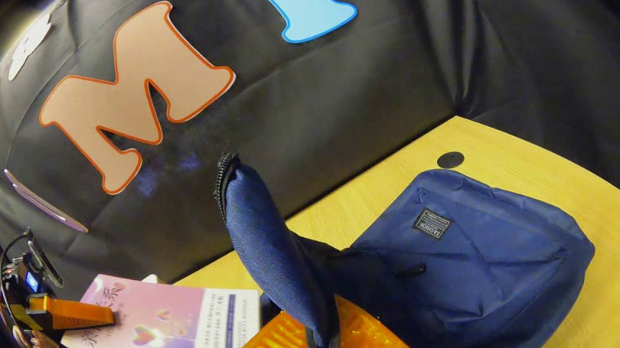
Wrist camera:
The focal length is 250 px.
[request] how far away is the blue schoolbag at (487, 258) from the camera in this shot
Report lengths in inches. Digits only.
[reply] 7.0
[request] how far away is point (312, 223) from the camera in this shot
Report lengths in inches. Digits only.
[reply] 17.4
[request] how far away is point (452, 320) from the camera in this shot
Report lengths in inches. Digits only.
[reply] 5.8
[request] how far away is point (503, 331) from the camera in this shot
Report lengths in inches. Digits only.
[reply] 4.3
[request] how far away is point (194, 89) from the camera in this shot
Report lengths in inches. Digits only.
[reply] 14.0
